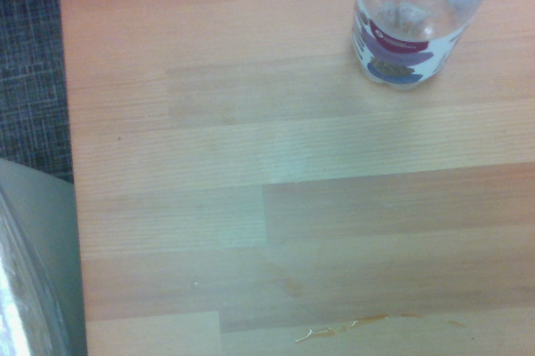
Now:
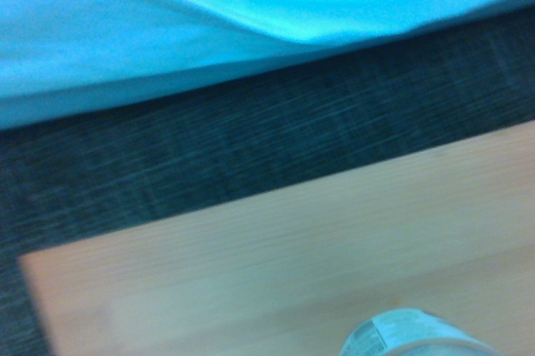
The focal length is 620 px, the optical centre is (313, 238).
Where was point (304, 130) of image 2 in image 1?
out of view
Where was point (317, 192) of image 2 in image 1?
out of view
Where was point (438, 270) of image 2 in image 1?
out of view
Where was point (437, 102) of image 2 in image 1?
out of view
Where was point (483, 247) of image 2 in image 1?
out of view
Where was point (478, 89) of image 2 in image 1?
out of view
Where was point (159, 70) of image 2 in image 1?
out of view
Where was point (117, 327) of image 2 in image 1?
out of view
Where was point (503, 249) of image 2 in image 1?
out of view
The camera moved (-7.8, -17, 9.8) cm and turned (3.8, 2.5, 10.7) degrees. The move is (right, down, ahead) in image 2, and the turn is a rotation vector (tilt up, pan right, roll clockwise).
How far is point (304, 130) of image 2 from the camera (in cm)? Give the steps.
In image 1: out of view, so can't triangulate
Estimated depth: about 75.1 cm
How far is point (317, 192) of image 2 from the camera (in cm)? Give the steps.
In image 1: out of view, so can't triangulate
Estimated depth: about 34.0 cm
